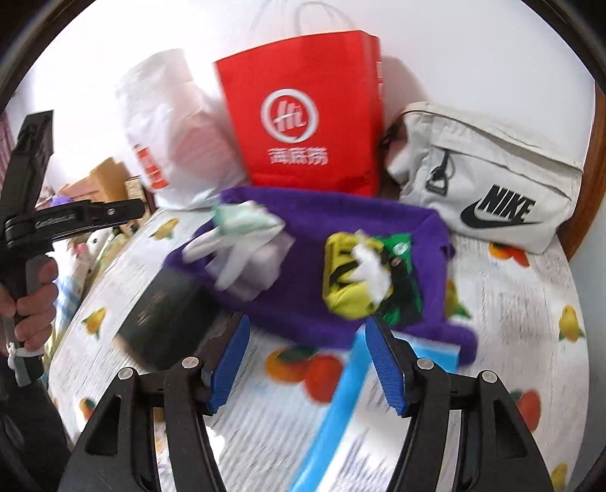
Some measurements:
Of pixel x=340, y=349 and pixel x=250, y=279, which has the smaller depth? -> Between pixel x=340, y=349 and pixel x=250, y=279, the one more in the foreground is pixel x=340, y=349.
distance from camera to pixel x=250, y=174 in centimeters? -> From where the picture was taken, pixel x=250, y=174 is about 41.0 cm away.
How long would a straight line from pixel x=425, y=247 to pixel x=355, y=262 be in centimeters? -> From pixel x=425, y=247 to pixel x=355, y=262 it is 9.3 cm.
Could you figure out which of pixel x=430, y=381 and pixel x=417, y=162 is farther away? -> In this photo, of pixel x=430, y=381 and pixel x=417, y=162, the more distant one is pixel x=417, y=162.
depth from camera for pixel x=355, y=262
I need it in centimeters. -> In this image, the depth of pixel x=355, y=262 is roughly 26.6 cm.
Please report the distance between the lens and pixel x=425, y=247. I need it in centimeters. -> The camera is separated from pixel x=425, y=247 by 26.5 cm.
